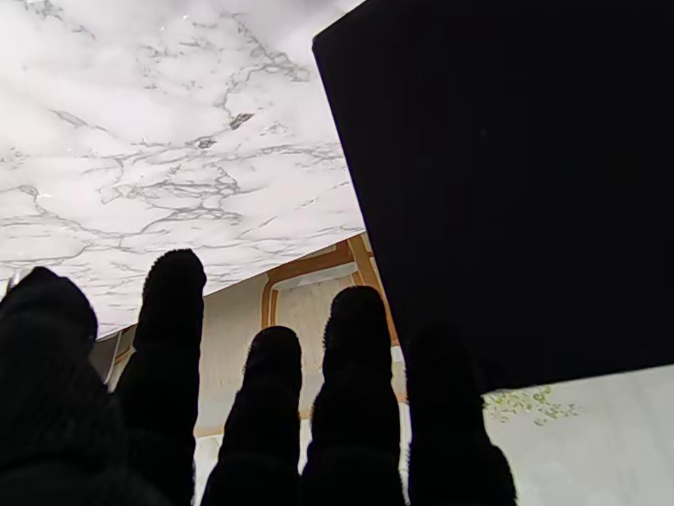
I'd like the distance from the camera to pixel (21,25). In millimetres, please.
Depth: 137 mm.
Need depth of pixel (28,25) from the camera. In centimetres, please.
The depth is 13.8 cm.
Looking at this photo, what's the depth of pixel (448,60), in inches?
Roughly 6.6 in.
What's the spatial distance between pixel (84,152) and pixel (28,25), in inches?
They're about 3.3 in apart.
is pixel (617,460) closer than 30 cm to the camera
No
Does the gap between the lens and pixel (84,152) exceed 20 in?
No
